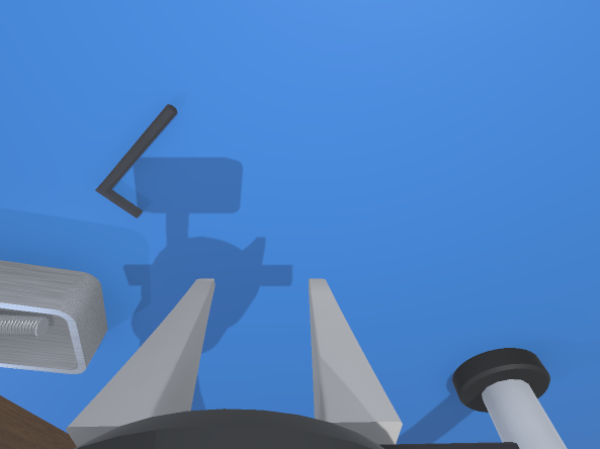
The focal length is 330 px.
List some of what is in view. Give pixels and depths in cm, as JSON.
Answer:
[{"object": "hex key", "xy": [131, 160], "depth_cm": 20.5}, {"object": "tray", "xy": [25, 294], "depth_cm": 24.1}]

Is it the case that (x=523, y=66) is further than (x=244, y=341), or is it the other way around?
(x=244, y=341)

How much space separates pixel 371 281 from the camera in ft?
0.915

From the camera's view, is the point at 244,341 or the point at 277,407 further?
the point at 277,407

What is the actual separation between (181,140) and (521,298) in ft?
1.007

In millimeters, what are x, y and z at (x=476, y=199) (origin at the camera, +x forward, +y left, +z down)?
(233, -124, -18)

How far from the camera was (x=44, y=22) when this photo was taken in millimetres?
166

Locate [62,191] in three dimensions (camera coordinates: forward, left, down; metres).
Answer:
(0.224, 0.162, -0.023)

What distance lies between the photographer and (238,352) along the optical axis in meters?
0.333

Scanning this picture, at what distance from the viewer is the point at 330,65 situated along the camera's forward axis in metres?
0.180

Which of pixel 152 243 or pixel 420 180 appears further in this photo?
pixel 152 243

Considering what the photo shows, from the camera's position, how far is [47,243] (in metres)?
0.250

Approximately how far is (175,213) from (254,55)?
122 millimetres

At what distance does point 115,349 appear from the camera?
0.328 meters

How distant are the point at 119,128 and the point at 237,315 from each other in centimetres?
18.1

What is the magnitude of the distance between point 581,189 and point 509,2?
142 millimetres

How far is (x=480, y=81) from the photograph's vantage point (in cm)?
18.6

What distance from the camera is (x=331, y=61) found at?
7.04 inches
